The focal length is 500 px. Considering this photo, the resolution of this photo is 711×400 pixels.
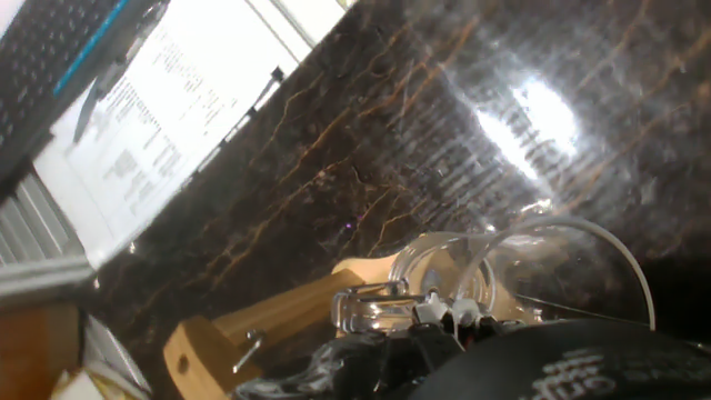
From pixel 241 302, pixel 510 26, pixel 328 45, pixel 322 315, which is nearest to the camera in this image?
pixel 322 315

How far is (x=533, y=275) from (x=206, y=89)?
1.156 feet

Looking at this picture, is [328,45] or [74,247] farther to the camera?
[74,247]

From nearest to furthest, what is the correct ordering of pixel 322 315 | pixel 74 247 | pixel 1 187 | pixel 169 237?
pixel 322 315
pixel 169 237
pixel 74 247
pixel 1 187

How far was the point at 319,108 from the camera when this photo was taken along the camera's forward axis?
0.454 metres

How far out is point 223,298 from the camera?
49.9cm

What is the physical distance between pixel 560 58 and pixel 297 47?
227 millimetres

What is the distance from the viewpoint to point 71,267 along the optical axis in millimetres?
536

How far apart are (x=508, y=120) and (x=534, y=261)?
4.35 inches

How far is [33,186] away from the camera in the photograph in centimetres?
59.9

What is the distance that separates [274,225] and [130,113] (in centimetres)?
21.1

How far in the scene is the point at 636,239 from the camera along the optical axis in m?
0.362

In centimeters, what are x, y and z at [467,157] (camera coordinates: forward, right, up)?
(40.6, 8.4, 3.7)

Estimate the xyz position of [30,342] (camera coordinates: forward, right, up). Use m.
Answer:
(0.512, -0.338, -0.142)

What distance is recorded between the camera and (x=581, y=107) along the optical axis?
37.3 cm

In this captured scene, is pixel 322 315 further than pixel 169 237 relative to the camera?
No

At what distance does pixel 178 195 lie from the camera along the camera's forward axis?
51.7 cm

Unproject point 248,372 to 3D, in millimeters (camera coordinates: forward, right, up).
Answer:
(253, -57, -85)

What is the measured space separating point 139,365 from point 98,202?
0.182 meters

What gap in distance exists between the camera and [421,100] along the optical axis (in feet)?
1.374

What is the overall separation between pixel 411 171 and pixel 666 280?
20.2 centimetres

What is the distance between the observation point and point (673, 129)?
1.153ft

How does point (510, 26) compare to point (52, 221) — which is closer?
point (510, 26)
